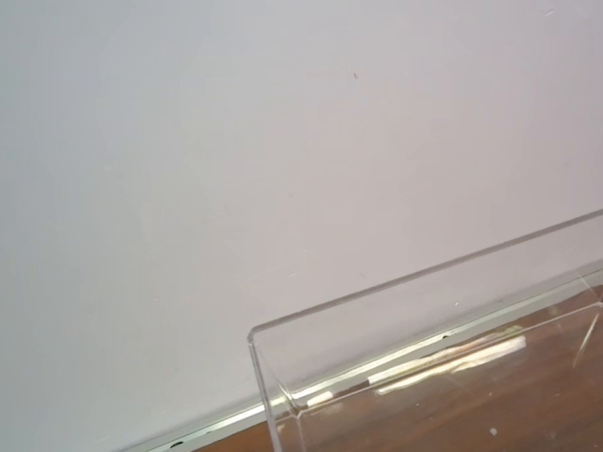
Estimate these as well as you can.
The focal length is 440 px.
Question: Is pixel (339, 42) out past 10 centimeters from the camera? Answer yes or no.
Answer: yes

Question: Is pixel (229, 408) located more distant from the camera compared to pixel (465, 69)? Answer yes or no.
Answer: yes

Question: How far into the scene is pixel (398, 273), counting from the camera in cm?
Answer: Around 35.4 centimeters.

